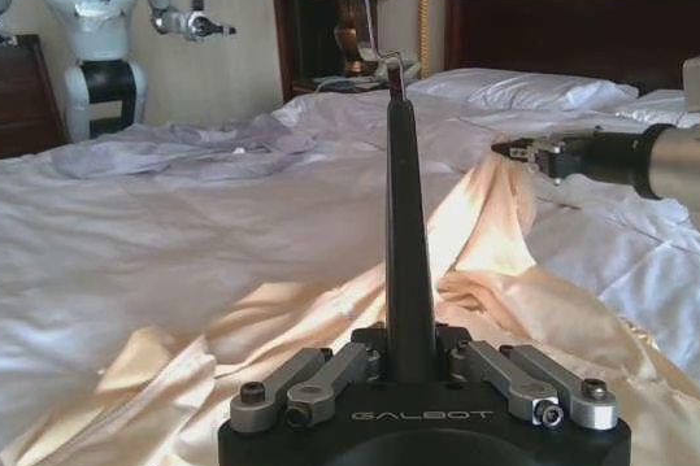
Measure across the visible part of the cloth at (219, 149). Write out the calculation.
Real size ≈ 61.9 cm
Edge pixels: (54, 163), (314, 142)
Size in the image = sqrt((314 - 54)^2 + (163 - 142)^2) = 261 px
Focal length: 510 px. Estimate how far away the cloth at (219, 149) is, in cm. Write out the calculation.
Distance = focal length * real size / size in the image = 510 * 61.9 / 261 = 121.0 cm
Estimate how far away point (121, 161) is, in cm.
117.7
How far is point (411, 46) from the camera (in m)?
2.708
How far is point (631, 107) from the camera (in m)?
1.453
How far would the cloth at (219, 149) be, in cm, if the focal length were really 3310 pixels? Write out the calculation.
Distance = focal length * real size / size in the image = 3310 * 61.9 / 261 = 785.0 cm
